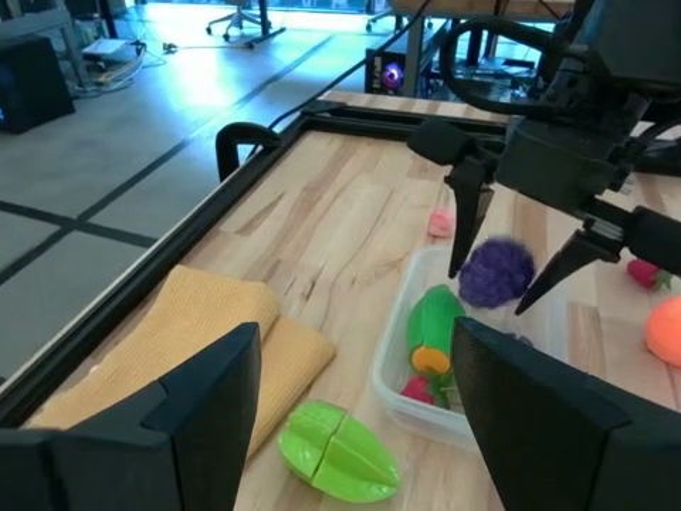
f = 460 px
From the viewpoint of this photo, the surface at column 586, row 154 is 0.244 m away.
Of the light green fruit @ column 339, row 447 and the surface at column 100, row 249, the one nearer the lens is the light green fruit @ column 339, row 447.
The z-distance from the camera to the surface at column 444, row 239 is 0.511 m.
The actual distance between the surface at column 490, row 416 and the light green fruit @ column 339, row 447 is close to 0.209 m.
